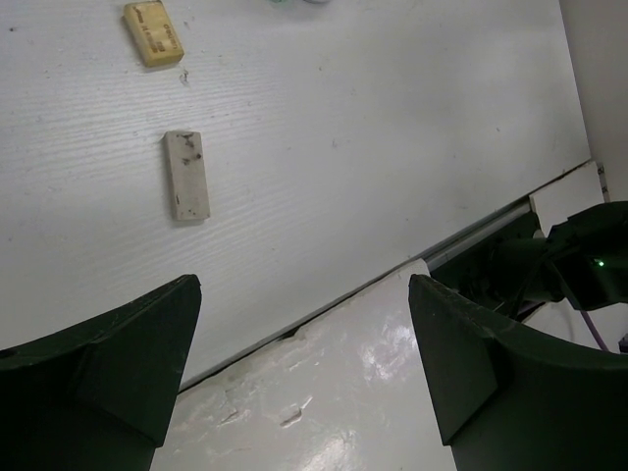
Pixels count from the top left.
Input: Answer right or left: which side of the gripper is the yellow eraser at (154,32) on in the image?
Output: left
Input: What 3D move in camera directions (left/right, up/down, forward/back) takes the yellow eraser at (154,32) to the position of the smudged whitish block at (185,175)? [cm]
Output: 1.6 right; 8.3 down; 0.8 forward
